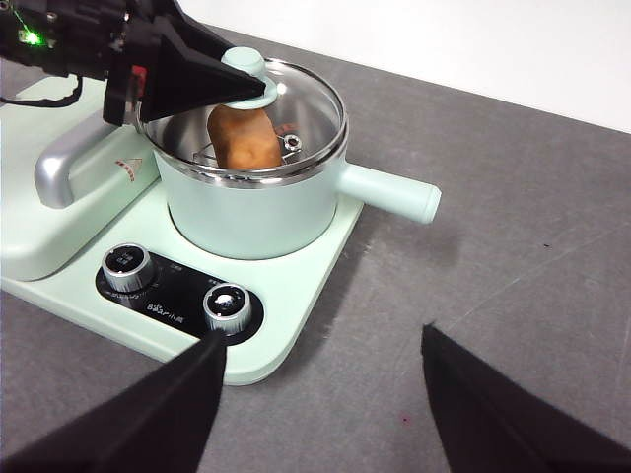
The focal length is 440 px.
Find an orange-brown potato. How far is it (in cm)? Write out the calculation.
Position in the image: (245, 139)
Edges: (210, 139), (277, 135)
Size in the image = sqrt((277 - 210)^2 + (139 - 135)^2) = 67 px
True size ≈ 5.6 cm
Depth = focal length * true size / size in the image = 440 * 5.6 / 67 = 36.8 cm
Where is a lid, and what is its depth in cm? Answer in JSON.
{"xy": [305, 108], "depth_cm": 39.4}
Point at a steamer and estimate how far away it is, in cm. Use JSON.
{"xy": [257, 211], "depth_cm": 33.4}
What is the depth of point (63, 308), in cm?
33.5
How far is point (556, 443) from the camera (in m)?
0.070
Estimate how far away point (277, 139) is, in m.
0.370
